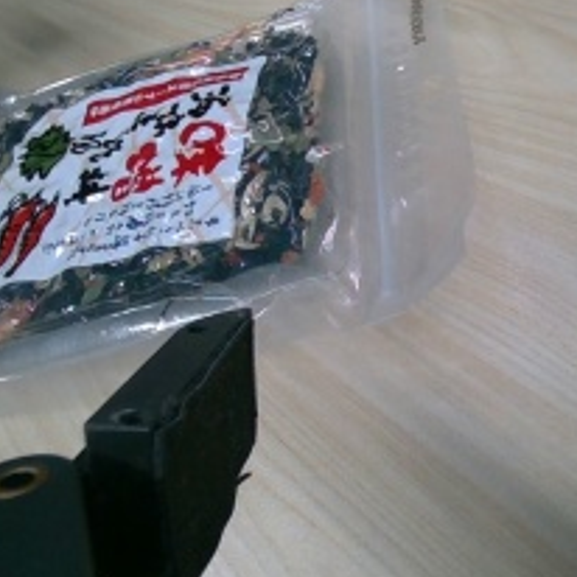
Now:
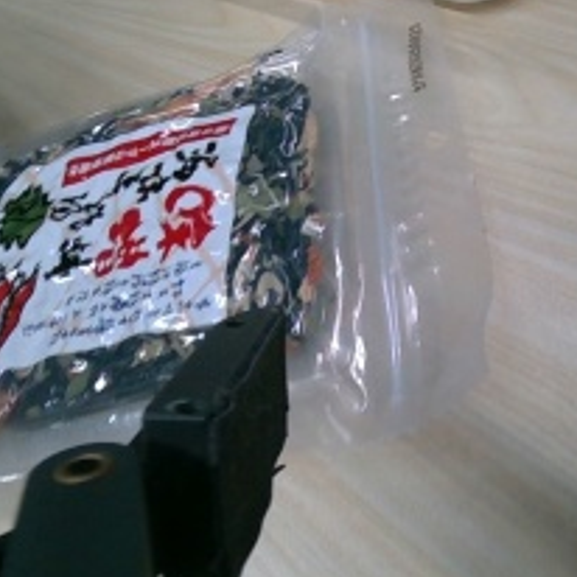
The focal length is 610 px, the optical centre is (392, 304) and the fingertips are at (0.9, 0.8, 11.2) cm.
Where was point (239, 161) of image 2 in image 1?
[250, 101]
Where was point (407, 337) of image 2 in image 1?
[396, 245]
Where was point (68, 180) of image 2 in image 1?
[88, 120]
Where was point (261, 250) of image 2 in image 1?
[268, 176]
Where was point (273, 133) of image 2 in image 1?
[282, 78]
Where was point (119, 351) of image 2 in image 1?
[132, 263]
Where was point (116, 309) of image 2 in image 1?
[131, 227]
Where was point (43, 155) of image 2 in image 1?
[65, 99]
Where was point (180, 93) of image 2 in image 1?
[197, 45]
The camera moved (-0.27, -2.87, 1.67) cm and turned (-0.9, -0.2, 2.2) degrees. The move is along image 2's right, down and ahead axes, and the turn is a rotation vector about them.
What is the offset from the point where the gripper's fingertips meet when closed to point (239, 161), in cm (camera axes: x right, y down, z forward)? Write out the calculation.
Match in image 1: (250, 101)
Lens distortion: small
Without the rotation = (250, 101) rotated by (0.9, 0.2, -2.2) degrees = (244, 96)
Shift in y = 96 - 161 = -65 px
Pixels from centre = 96 - 304 = -208 px
Depth = (focal length · move down - pixels from centre · move ahead) / shift = (610 · (-2.87) - (-208) · 1.67) / (-65) = (-1750.7 - (-347.36)) / (-65) = -1403.34 / (-65) = 21.6 cm
Right of the camera = (x - centre x) · depth / focal length = (239 - 392) · 21.6 / 610 = -5.4 cm
Down from the camera = (y - centre y) · depth / focal length = (161 - 304) · 21.6 / 610 = -5.1 cm
From the fingertips = (right, down, depth) - fingertips = (-5.4, -5.1, 21.6) - (0.9, 0.8, 11.2) = (-6.3, -5.9, 10.4) cm
Between the fingers? no
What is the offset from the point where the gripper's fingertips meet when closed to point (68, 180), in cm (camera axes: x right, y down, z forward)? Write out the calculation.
Match in image 1: (88, 120)
Lens distortion: small
Without the rotation = (88, 120) rotated by (0.9, 0.2, -2.2) degrees = (82, 122)
Shift in y = 122 - 180 = -58 px
Pixels from centre = 122 - 304 = -182 px
Depth = (focal length · move down - pixels from centre · move ahead) / shift = (610 · (-2.87) - (-182) · 1.67) / (-58) = (-1750.7 - (-303.94)) / (-58) = -1446.76 / (-58) = 24.9 cm
Right of the camera = (x - centre x) · depth / focal length = (68 - 392) · 24.9 / 610 = -13.2 cm
Down from the camera = (y - centre y) · depth / focal length = (180 - 304) · 24.9 / 610 = -5.1 cm
From the fingertips = (right, down, depth) - fingertips = (-13.2, -5.1, 24.9) - (0.9, 0.8, 11.2) = (-14.1, -5.9, 13.7) cm
Between the fingers? no
